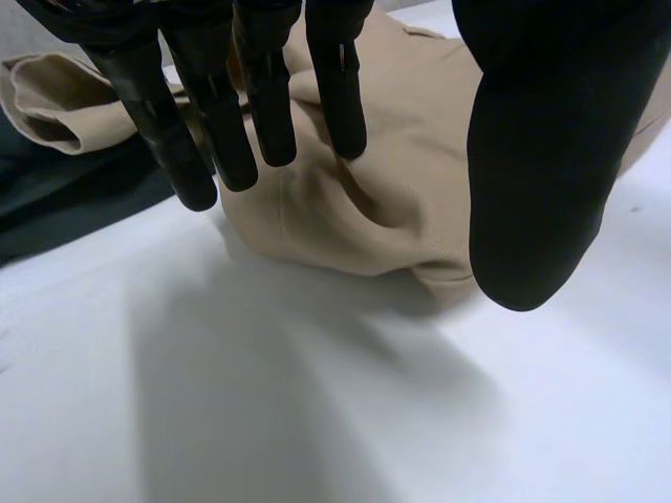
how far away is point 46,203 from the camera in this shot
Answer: The depth is 25.4 centimetres.
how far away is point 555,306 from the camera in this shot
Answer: The depth is 18.1 centimetres.
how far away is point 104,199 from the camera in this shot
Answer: The depth is 26.0 centimetres.
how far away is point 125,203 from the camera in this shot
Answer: The depth is 25.8 centimetres.
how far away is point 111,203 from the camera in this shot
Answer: The depth is 25.8 centimetres.
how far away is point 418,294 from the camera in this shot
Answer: The depth is 18.9 centimetres.
